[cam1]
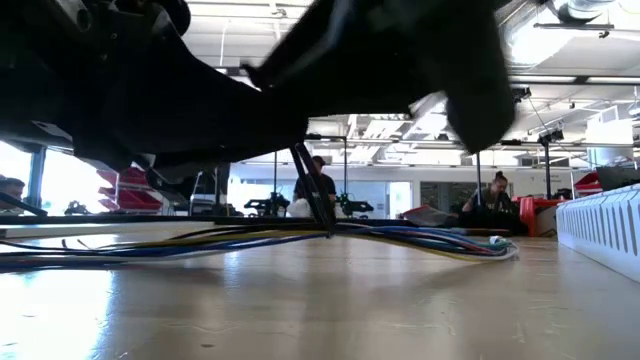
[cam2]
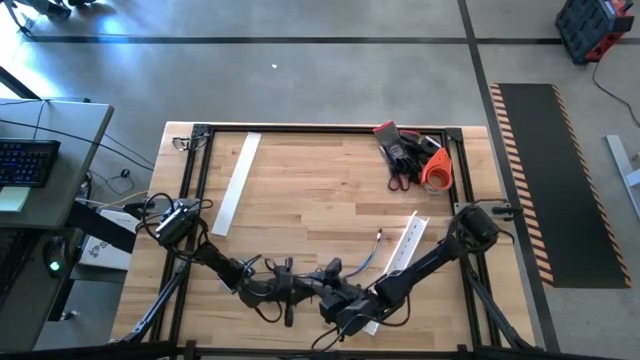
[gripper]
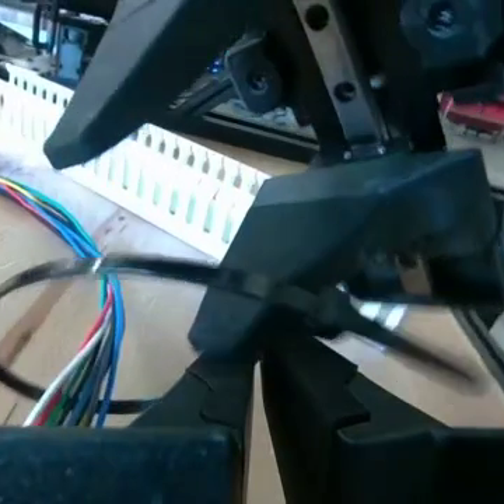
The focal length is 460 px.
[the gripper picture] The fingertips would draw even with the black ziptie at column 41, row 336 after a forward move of 0.07 m.
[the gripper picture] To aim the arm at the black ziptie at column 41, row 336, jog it 0.08 m to the left and 0.04 m down.
